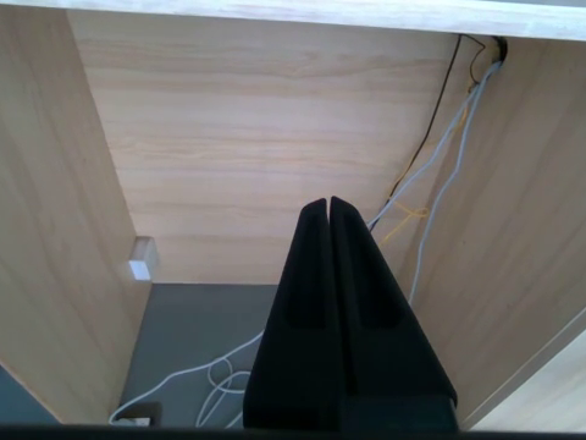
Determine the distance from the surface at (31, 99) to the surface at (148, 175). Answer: 12.6 inches
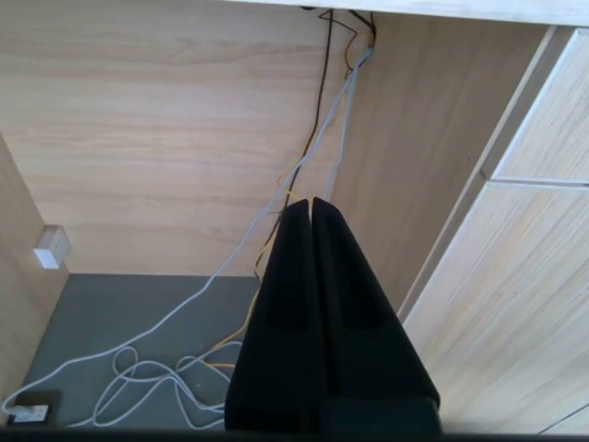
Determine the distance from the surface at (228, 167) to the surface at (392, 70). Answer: 17.2 inches
